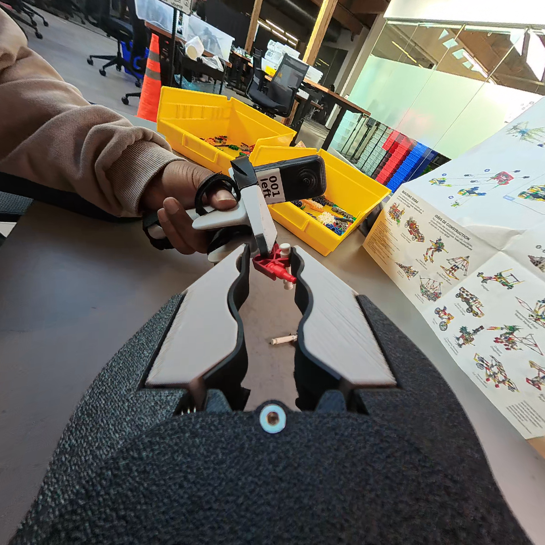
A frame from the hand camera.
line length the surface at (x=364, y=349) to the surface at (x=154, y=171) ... 25.6cm
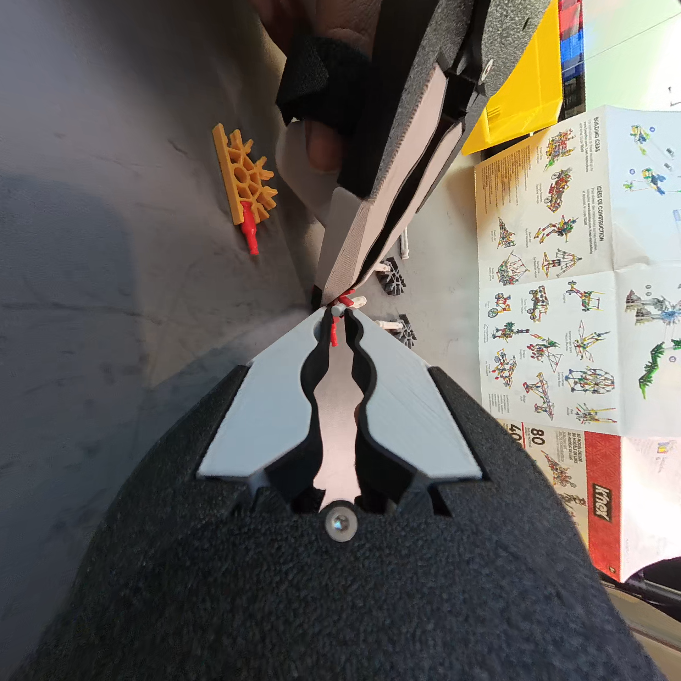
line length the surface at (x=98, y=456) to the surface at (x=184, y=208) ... 8.9cm
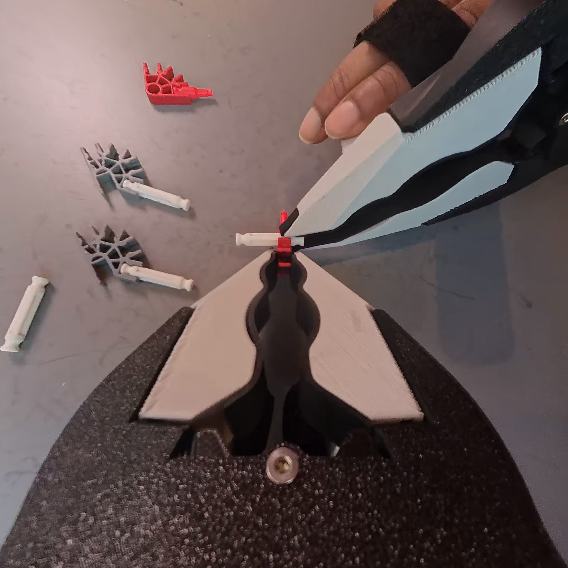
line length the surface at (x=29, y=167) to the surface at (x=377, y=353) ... 18.7cm
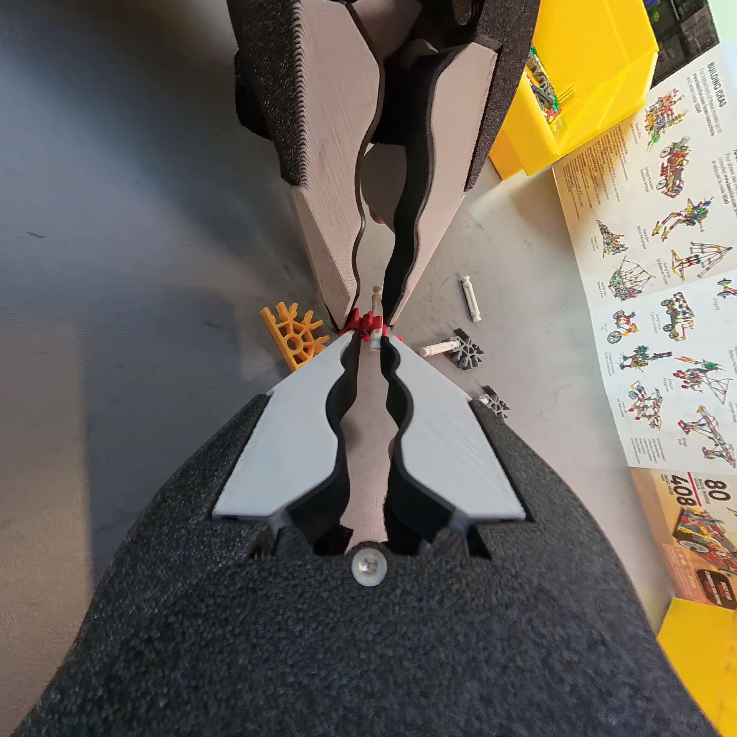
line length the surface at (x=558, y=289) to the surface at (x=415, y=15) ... 29.9cm
